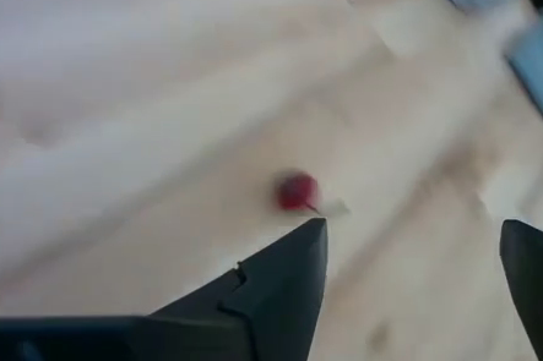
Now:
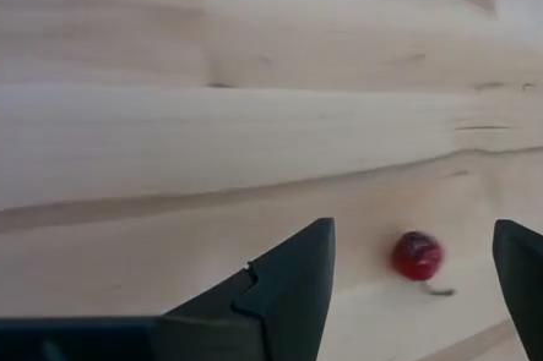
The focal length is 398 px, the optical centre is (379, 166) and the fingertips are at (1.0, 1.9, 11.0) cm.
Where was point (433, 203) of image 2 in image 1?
[288, 138]
